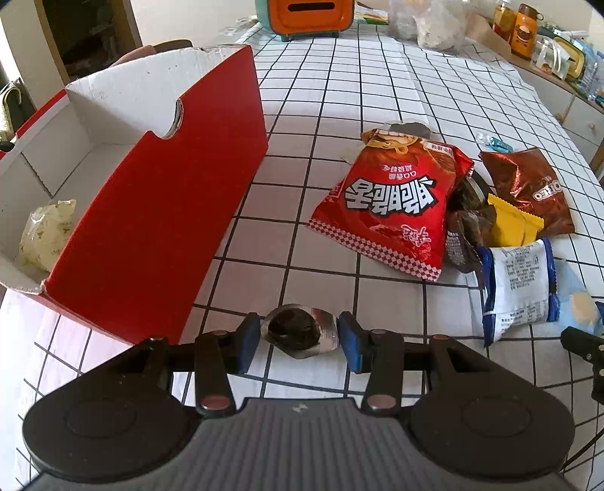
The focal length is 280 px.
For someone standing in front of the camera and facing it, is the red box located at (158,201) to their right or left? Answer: right
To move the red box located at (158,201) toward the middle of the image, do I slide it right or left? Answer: right
